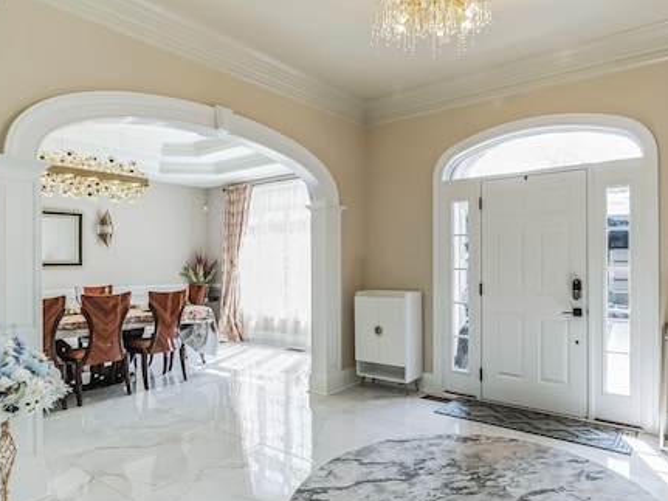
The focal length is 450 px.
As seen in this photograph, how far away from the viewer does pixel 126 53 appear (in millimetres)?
3298

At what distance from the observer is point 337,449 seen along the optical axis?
11.1ft

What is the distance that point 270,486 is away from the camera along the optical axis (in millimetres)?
2849

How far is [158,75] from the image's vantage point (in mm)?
3464

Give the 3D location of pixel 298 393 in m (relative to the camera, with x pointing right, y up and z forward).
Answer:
(-0.35, -1.50, 4.82)

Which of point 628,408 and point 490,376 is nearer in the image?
point 628,408

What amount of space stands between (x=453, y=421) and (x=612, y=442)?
4.05ft

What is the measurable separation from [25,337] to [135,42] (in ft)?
6.77

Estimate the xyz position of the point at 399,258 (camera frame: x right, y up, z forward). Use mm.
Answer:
(729, -85, 4911)

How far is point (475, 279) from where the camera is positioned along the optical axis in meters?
4.34

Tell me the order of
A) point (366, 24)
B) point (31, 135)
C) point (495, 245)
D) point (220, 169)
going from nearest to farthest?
1. point (31, 135)
2. point (366, 24)
3. point (495, 245)
4. point (220, 169)

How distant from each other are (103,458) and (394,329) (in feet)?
8.66

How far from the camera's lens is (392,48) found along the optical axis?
12.4 ft

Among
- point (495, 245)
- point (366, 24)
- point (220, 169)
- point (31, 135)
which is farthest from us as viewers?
point (220, 169)

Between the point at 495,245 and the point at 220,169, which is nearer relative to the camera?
the point at 495,245

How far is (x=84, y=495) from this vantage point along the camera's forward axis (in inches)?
112

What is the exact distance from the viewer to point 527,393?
402cm

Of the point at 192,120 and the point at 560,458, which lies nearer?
the point at 560,458

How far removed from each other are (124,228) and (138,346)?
3.35m

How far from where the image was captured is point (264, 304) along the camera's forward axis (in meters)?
7.94

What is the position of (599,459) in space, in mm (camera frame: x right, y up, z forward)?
(1847, -1455, 2967)

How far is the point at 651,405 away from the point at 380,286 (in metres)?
2.75

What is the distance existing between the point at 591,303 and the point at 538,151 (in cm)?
148
